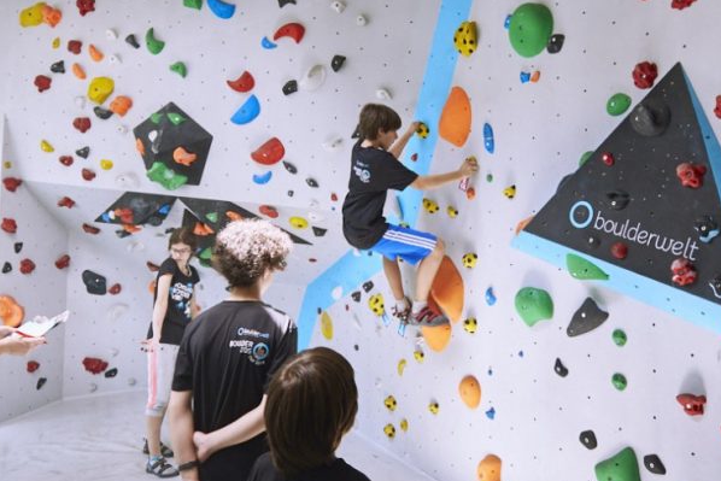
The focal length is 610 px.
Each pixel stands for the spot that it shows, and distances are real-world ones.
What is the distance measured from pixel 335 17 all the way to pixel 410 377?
7.11ft

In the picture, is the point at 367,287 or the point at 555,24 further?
the point at 367,287

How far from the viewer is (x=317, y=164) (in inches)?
149

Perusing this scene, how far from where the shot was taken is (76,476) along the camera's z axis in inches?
146

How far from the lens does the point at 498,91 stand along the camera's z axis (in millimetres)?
2810

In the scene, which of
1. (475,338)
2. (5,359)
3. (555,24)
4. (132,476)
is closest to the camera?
(555,24)

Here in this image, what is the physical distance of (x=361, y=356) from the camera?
13.7ft

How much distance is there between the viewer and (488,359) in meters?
3.02

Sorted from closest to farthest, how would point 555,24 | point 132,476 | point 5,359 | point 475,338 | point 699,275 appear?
point 699,275, point 555,24, point 475,338, point 132,476, point 5,359

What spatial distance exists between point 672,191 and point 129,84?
347cm

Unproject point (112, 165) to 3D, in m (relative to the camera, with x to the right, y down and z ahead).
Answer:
(-1.71, -0.53, 4.37)

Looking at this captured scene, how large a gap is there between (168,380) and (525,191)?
234 centimetres

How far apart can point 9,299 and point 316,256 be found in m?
2.18

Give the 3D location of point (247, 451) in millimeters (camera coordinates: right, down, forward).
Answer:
(-292, 550, 1716)

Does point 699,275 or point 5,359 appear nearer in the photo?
point 699,275

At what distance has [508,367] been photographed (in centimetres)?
289

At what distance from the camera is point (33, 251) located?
15.4 ft

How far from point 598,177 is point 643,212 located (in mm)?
233

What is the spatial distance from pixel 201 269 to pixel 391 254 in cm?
245

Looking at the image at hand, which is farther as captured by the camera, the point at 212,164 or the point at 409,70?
the point at 212,164

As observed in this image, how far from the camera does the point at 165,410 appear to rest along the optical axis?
3.89 metres

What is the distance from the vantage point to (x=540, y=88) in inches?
101

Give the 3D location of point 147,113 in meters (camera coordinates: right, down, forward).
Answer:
(-1.42, -0.86, 4.18)
